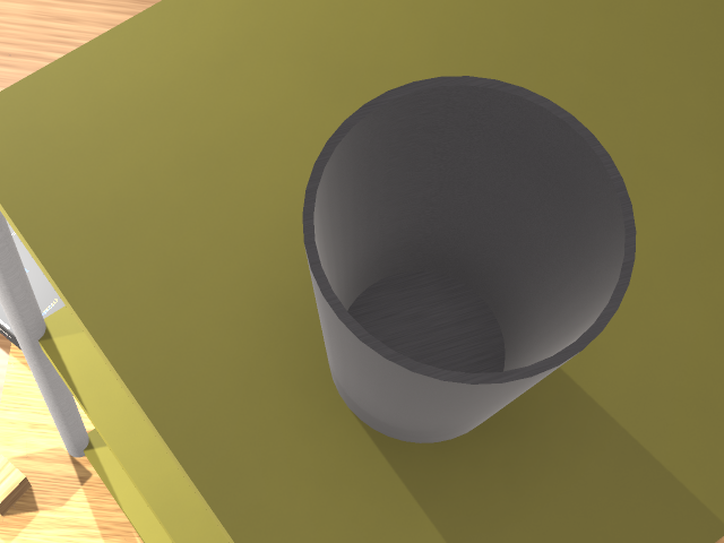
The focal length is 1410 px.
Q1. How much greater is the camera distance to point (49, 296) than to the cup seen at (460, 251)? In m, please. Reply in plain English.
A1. Measured from the camera, point (49, 296) sits behind the cup seen at (460, 251) by 0.453 meters.

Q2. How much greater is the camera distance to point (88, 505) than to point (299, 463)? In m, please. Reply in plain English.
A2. Measured from the camera, point (88, 505) sits behind point (299, 463) by 0.441 meters.

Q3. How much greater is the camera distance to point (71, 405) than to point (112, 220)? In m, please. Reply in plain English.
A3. Measured from the camera, point (71, 405) sits behind point (112, 220) by 0.330 meters.

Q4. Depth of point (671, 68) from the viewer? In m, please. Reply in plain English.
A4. The depth at point (671, 68) is 0.529 meters.

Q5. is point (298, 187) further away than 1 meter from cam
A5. Nope

